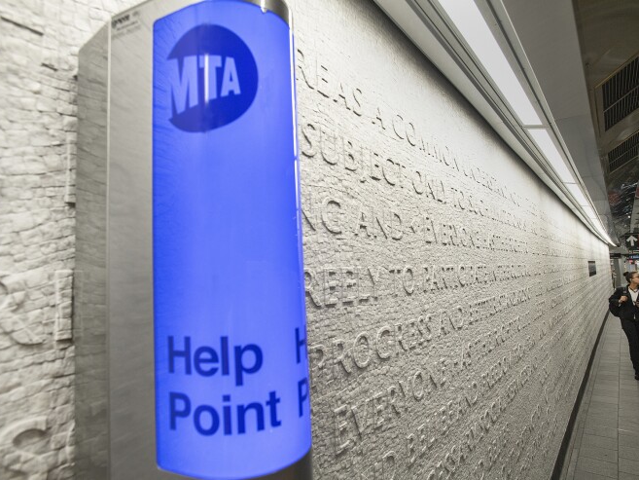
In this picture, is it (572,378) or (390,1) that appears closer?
(390,1)

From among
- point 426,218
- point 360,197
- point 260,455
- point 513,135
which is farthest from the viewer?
point 513,135

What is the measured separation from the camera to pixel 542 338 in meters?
2.87

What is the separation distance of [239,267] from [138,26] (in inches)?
12.7

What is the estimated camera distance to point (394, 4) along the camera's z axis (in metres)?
1.11

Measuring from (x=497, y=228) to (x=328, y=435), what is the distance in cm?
179

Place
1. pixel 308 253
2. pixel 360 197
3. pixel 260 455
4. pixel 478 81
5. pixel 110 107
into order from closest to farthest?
pixel 260 455
pixel 110 107
pixel 308 253
pixel 360 197
pixel 478 81

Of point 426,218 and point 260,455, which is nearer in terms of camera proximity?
point 260,455

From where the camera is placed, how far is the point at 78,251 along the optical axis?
0.49 m

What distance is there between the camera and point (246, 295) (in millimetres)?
390

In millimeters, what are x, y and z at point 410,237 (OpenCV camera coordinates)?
(329, -11, 1221)

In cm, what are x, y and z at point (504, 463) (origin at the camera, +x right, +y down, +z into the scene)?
(97, 117, 176)

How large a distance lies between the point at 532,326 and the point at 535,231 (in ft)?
3.32

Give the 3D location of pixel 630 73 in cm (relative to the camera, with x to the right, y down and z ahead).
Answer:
(167, -89, 178)

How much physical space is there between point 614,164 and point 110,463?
170 inches

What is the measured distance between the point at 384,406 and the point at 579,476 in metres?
3.30

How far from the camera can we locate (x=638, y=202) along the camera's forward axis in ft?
19.7

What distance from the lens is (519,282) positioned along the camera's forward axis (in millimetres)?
2460

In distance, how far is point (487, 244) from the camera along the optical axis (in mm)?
1935

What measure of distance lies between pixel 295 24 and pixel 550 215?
4.37 metres

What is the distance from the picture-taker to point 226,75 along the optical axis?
395 millimetres

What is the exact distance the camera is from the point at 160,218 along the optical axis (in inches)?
16.1

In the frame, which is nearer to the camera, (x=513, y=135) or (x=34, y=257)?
(x=34, y=257)
